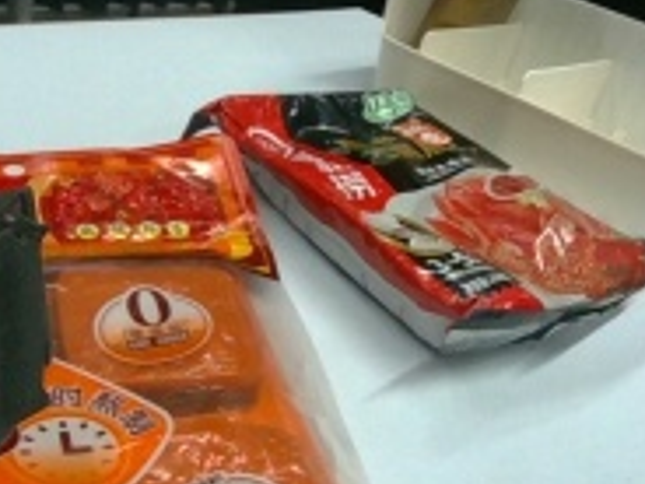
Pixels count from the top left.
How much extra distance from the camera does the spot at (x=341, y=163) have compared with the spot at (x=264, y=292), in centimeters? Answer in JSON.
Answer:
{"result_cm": 6.9}
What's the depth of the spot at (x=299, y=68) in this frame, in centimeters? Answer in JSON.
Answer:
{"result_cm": 54.3}
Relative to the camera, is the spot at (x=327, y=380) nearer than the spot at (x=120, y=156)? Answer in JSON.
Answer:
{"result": true}
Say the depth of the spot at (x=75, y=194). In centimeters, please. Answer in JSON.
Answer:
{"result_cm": 30.8}
